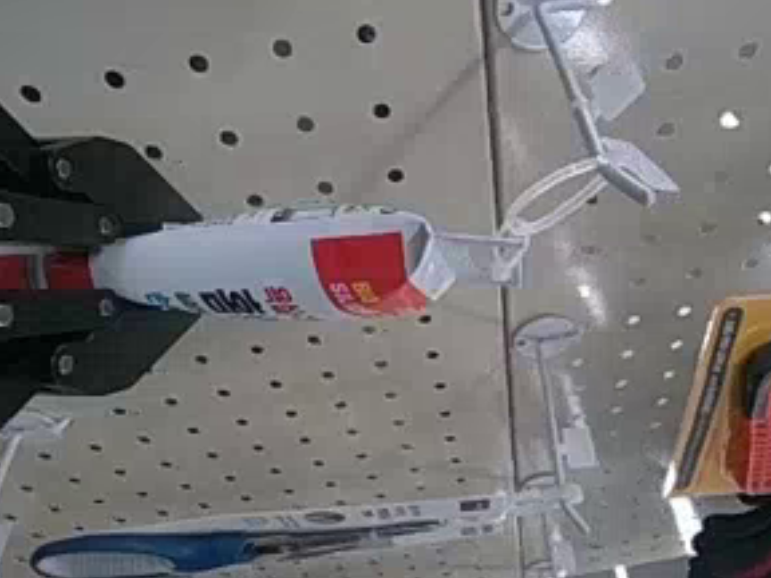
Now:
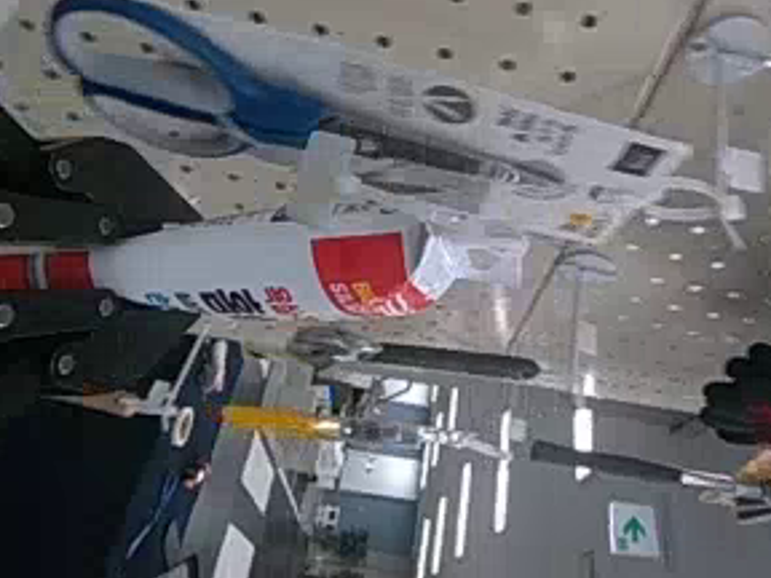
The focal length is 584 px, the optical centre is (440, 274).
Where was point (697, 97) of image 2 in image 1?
[545, 364]
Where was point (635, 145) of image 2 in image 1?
[466, 502]
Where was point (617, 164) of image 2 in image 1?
[464, 510]
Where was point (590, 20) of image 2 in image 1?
[434, 352]
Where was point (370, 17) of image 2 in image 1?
[274, 404]
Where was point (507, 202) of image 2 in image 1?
[410, 536]
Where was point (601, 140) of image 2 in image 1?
[440, 505]
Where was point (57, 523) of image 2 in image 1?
out of view
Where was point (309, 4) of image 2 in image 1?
[226, 412]
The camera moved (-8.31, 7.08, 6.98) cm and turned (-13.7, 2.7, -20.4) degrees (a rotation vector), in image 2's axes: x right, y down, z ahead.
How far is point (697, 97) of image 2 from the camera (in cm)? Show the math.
Same point in image 1: (545, 364)
Lens distortion: small
Corrected for the turn = (545, 364) rotated by (13.7, -2.7, 20.4) degrees = (503, 252)
Parallax in x = 503 − 697 = -194 px
Pixels from centre = 503 − 440 = 63 px
Depth = (focal length × move right − pixels from centre × move ahead) ÷ parallax = (584 × (-8.31) − 63 × 6.98) ÷ (-194) = (-4853.04 − 439.74) ÷ (-194) = -5292.78 ÷ (-194) = 27.3 cm
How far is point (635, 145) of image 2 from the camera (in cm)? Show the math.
Same point in image 1: (466, 502)
Lens distortion: small
Corrected for the turn = (466, 502) rotated by (13.7, -2.7, 20.4) degrees = (386, 346)
Parallax in x = 386 − 635 = -249 px
Pixels from centre = 386 − 440 = -54 px
Depth = (focal length × move right − pixels from centre × move ahead) ÷ parallax = (584 × (-8.31) − (-54) × 6.98) ÷ (-249) = (-4853.04 − (-376.92)) ÷ (-249) = -4476.12 ÷ (-249) = 18.0 cm
